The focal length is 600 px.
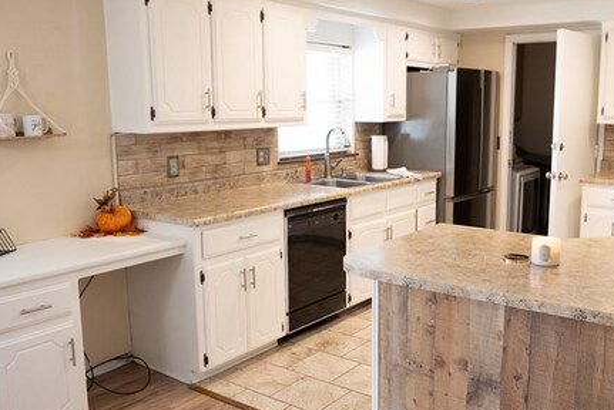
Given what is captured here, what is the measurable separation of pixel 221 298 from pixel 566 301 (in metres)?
1.95

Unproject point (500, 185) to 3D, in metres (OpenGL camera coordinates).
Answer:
(1.84, 0.18, -5.58)

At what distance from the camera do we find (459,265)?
2157 mm

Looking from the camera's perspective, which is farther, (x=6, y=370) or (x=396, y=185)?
(x=396, y=185)

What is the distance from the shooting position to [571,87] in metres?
4.31

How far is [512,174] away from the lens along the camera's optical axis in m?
5.57

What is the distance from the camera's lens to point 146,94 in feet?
10.4

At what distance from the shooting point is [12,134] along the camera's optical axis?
2.92m

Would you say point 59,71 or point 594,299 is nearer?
point 594,299

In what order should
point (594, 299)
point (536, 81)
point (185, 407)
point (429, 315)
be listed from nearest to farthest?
point (594, 299) < point (429, 315) < point (185, 407) < point (536, 81)

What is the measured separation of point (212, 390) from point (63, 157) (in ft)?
4.69

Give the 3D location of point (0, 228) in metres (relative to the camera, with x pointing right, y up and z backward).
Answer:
(-1.44, -0.11, -3.00)

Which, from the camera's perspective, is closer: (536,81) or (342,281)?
(342,281)

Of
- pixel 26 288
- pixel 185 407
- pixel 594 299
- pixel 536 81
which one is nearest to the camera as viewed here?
pixel 594 299

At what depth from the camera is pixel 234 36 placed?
3.53 metres

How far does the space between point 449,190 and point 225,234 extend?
7.62 ft

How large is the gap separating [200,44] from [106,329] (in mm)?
1659

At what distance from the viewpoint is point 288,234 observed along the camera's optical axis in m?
3.57

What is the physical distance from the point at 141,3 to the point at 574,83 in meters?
3.10

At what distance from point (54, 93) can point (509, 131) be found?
12.9 ft

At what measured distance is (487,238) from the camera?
8.40 feet

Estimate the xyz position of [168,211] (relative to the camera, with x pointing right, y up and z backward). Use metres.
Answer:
(-0.73, -0.03, -3.29)

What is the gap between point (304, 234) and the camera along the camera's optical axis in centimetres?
367
